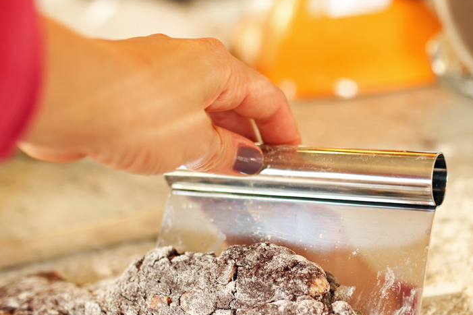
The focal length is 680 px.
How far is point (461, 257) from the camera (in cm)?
41.6
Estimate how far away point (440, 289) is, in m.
0.39
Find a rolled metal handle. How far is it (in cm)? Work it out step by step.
Position in the image: (334, 176)
Opposite edges: (166, 176), (445, 176)
Size in pixels = 445 - 166 = 279 px
Physical size ≈ 14.7 cm
Distance from the camera = focal length * physical size / size in pixels = 680 * 14.7 / 279 = 35.8 cm
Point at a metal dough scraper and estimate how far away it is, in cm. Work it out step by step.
Position in the image: (326, 220)
Opposite edges: (167, 180), (428, 243)
Size in pixels = sqrt((428 - 167)^2 + (243 - 180)^2) = 268 px
Physical size ≈ 14.1 cm
Distance from the camera = focal length * physical size / size in pixels = 680 * 14.1 / 268 = 35.8 cm
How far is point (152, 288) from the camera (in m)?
0.35
